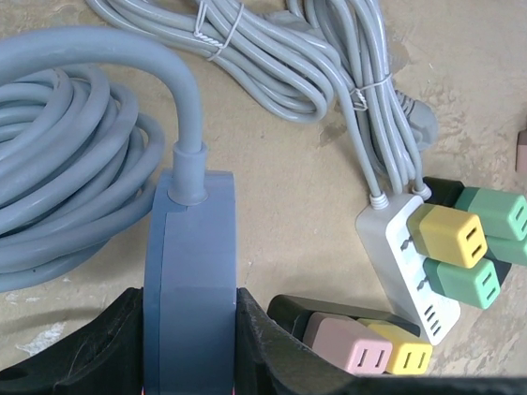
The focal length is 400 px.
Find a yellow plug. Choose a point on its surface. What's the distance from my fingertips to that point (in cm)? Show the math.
Where the fingertips would meet: pixel (190, 296), depth ≈ 14.8 cm
Yellow plug: pixel (446, 231), depth ≈ 29.5 cm
Ahead = object depth - fingertip depth = 29.5 - 14.8 = 14.7 cm
Right of the fingertips ≈ 18.1 cm
Down from the fingertips ≈ -2.3 cm
Total distance = √(ahead² + right² + down²) = √(14.7² + 18.1² + (-2.3)²) = 23.4 cm
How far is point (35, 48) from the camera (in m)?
0.08
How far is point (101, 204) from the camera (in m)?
0.14
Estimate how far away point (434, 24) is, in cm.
33.8
